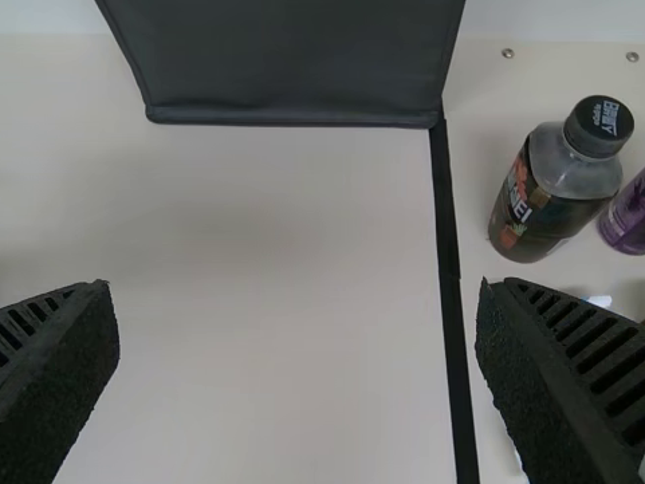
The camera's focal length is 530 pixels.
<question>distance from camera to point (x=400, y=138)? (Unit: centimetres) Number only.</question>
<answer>54.4</answer>
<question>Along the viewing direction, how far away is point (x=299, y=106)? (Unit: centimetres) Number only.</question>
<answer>53.4</answer>
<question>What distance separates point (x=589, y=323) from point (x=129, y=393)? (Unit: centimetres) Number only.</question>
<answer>41.0</answer>
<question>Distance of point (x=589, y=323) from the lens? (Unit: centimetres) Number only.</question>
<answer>8.8</answer>
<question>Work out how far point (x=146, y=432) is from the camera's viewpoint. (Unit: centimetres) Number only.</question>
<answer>41.3</answer>
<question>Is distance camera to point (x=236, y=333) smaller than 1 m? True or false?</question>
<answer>True.</answer>
